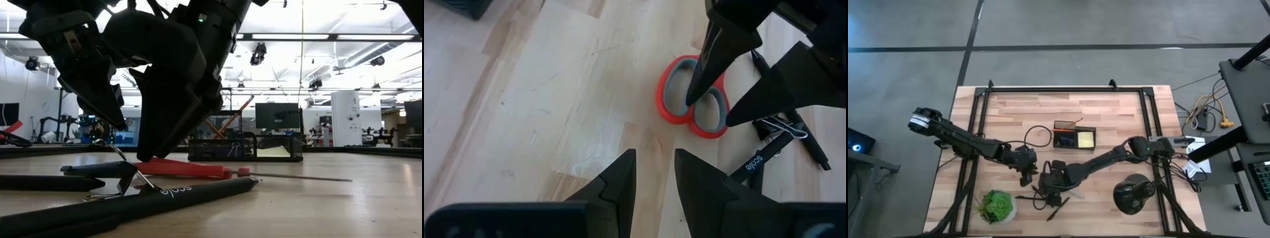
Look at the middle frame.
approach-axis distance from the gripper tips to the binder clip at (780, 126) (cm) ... 8.8
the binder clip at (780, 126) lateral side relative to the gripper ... right
